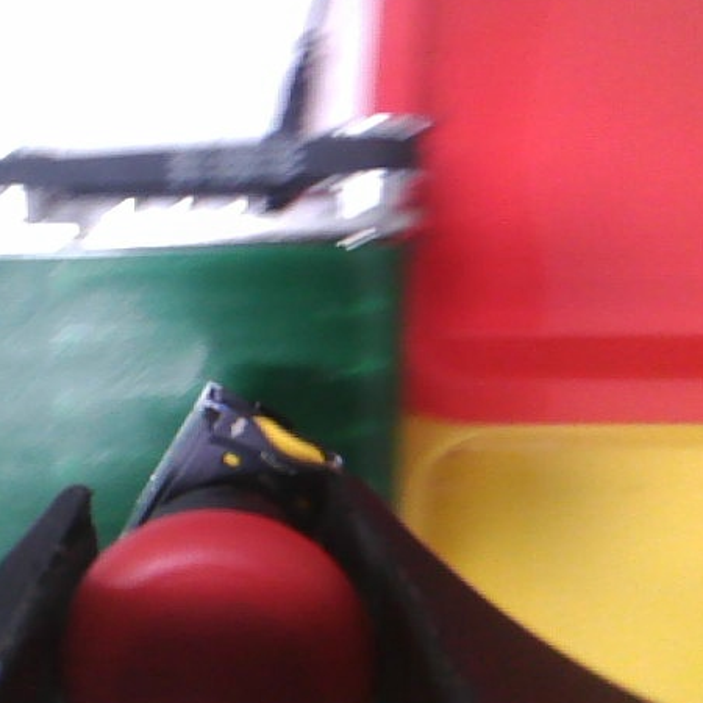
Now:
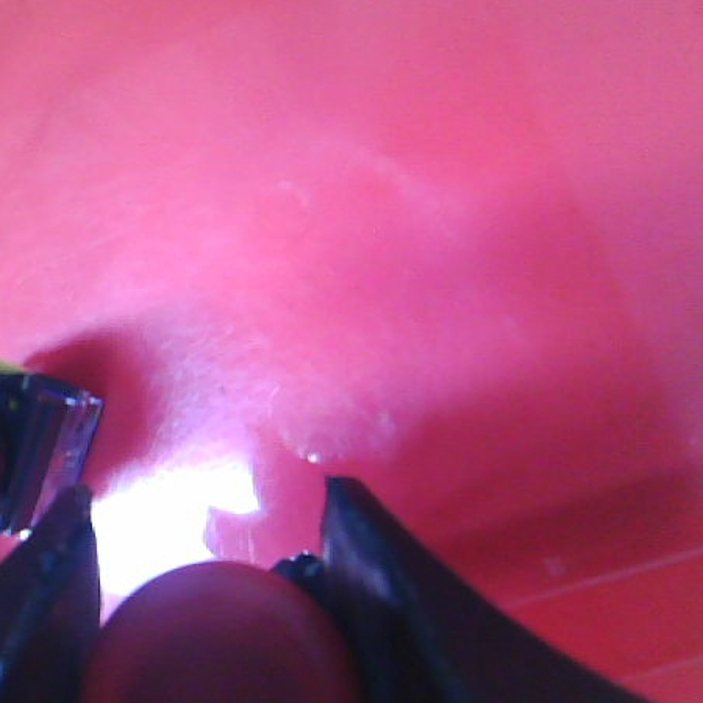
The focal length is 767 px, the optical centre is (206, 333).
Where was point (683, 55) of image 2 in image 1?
out of view
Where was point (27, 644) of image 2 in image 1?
on the gripper
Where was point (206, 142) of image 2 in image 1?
out of view
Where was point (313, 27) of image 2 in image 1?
out of view
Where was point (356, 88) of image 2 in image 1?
out of view
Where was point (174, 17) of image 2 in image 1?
out of view
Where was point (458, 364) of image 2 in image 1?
out of view
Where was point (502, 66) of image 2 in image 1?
out of view
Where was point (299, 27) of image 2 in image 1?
out of view
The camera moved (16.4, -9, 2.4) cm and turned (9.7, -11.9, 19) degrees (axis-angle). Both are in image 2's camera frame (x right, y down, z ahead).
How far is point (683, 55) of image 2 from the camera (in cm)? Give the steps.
Same point in image 1: out of view, so can't triangulate
Estimated depth ≈ 19.0 cm
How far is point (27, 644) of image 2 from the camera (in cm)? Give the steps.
Same point in image 1: it moves with the camera, so can't triangulate
Estimated depth ≈ 7.3 cm
